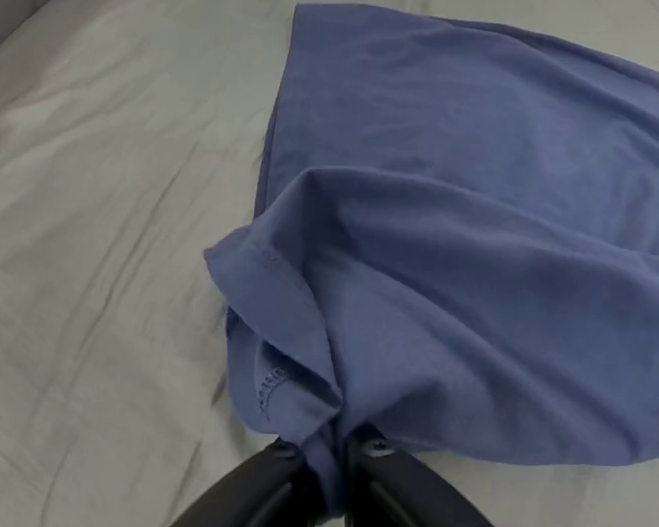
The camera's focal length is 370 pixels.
How far from the camera would you say the spot at [183, 256] is? In centimeters, please. Answer: 17.0
How far from the camera would you say the spot at [241, 485] is? In centimeters, please. Answer: 7.3
How far from the camera would you say the spot at [290, 163] is? In centimeters, please. Answer: 19.5
How far from the camera would you say the spot at [43, 501] is? In centimeters, please. Answer: 11.1
How far from the camera would you say the spot at [44, 361] is? In centimeters, please. Answer: 14.3
How far from the camera would you say the spot at [395, 458] is? In centimeters, please. Answer: 8.2
